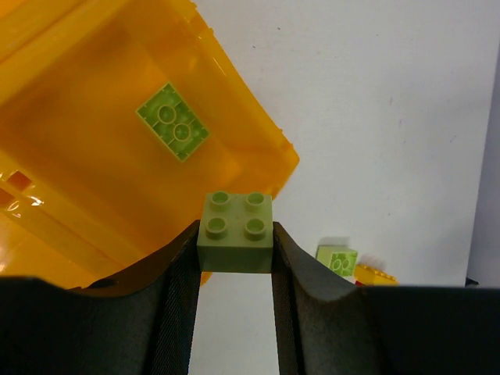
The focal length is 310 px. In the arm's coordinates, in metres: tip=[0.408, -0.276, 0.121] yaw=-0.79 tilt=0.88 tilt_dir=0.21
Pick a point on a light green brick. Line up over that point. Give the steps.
Light green brick: pixel (236, 232)
Spot straight below the gripper: (236, 225)
Gap right in the image ~ -0.008 m
Gap up in the image ~ 0.003 m
Image right, in the arm's axes = (cos(yaw), sin(yaw)) = (cos(-0.79), sin(-0.79)) = (0.704, -0.710)
Image up, in the arm's axes = (-sin(yaw), cos(yaw)) = (0.710, 0.704)
Move = gap right * image right + gap up * image up = -0.008 * (0.704, -0.710) + 0.003 * (0.710, 0.704) = (-0.004, 0.008) m
Goal = tip + move = (0.408, -0.276) + (-0.004, 0.008) = (0.404, -0.268) m
Distance to move = sqrt((-0.004)**2 + 0.008**2) = 0.009 m
Lined up to begin with (within 0.02 m)? 0.009 < 0.02, so yes
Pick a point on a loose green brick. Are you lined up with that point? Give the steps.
Loose green brick: pixel (337, 260)
Spot straight below the gripper: (236, 225)
Gap right in the image ~ 0.192 m
Gap up in the image ~ -0.097 m
Image right, in the arm's axes = (cos(yaw), sin(yaw)) = (cos(-0.79), sin(-0.79)) = (0.704, -0.710)
Image up, in the arm's axes = (-sin(yaw), cos(yaw)) = (0.710, 0.704)
Move = gap right * image right + gap up * image up = 0.192 * (0.704, -0.710) + (-0.097) * (0.710, 0.704) = (0.066, -0.205) m
Goal = tip + move = (0.408, -0.276) + (0.066, -0.205) = (0.474, -0.481) m
Distance to move = sqrt(0.066**2 + (-0.205)**2) = 0.215 m
Lined up (within 0.02 m)? 0.215 >= 0.02, so no
